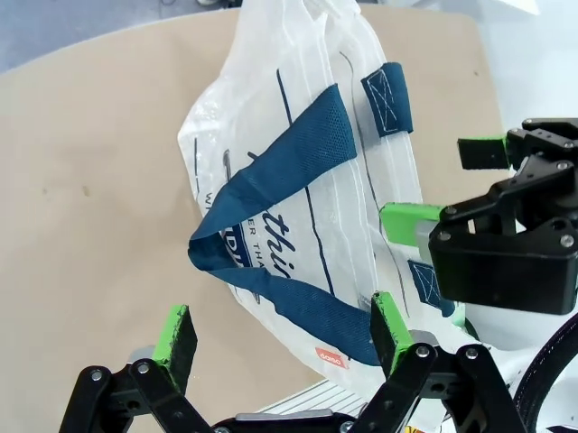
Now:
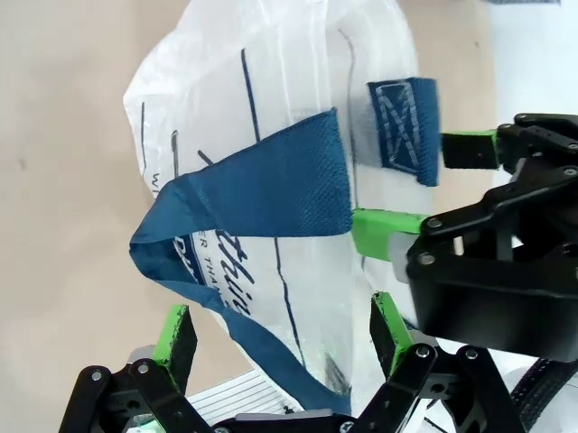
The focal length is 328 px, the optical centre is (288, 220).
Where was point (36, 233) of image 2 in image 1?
[95, 253]
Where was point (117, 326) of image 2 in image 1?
hidden
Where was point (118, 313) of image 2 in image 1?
hidden
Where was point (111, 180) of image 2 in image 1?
[165, 208]
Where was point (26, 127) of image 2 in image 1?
[90, 160]
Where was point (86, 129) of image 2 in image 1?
[143, 163]
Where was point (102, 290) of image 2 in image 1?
[154, 308]
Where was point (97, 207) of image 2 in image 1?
[153, 232]
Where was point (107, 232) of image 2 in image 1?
[160, 254]
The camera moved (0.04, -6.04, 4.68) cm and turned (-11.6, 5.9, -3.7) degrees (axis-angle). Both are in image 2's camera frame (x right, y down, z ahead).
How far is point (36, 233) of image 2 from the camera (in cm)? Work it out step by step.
In image 1: (95, 253)
Lens distortion: too large to triangulate
Estimated depth ~ 28.7 cm
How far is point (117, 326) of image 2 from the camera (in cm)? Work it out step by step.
In image 1: hidden, so can't triangulate
Estimated depth ~ 36.7 cm
